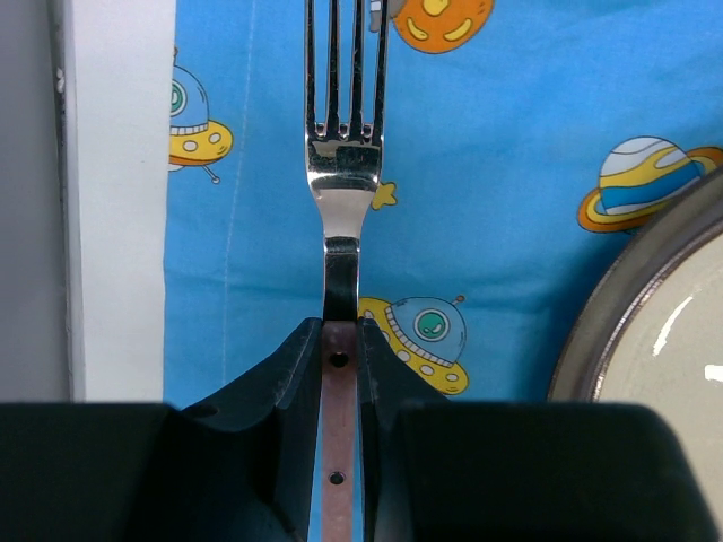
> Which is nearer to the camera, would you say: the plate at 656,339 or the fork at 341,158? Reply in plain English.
The fork sits closer.
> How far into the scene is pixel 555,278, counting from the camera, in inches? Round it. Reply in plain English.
Estimated at 7 inches.
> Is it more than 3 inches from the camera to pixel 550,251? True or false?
true
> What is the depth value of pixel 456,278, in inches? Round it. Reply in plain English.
7 inches from the camera.
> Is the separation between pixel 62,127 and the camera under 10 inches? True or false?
true
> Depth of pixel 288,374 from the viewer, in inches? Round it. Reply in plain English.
Its depth is about 4 inches.
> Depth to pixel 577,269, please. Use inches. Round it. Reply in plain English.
Roughly 7 inches from the viewpoint.
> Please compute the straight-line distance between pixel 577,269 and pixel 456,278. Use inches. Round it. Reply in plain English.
About 2 inches.
